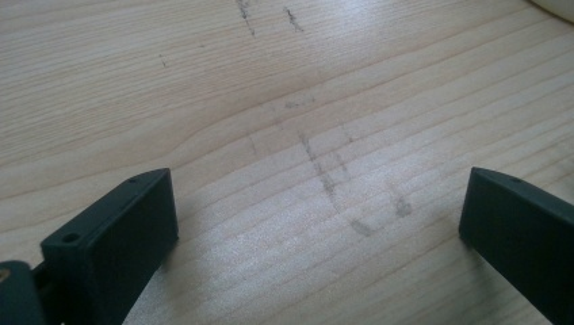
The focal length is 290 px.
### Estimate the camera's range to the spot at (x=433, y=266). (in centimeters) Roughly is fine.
9 cm or so.

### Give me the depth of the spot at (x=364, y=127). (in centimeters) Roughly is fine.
12 cm from the camera.

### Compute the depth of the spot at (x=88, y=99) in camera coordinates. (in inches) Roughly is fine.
Around 5 in.

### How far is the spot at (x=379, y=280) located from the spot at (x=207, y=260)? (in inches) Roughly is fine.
Best guess: 2 in.

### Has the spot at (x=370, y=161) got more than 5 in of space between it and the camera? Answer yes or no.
No.

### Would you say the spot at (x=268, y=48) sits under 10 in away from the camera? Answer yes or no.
Yes.

